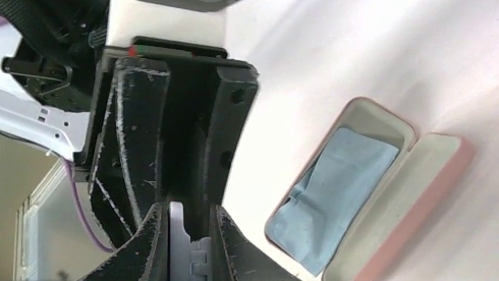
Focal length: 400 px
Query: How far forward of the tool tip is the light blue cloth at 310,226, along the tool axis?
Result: 0.111 m
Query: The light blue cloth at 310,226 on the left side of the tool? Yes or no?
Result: No
